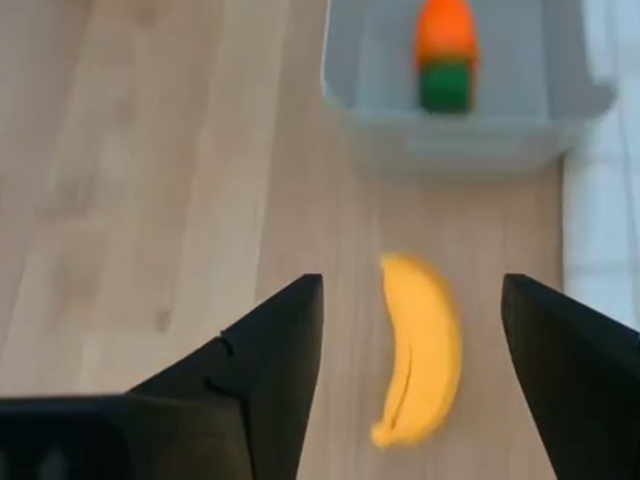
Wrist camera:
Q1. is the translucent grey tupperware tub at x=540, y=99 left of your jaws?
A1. no

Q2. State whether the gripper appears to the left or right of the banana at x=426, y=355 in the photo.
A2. left

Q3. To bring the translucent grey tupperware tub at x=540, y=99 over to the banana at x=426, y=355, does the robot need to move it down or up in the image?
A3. down

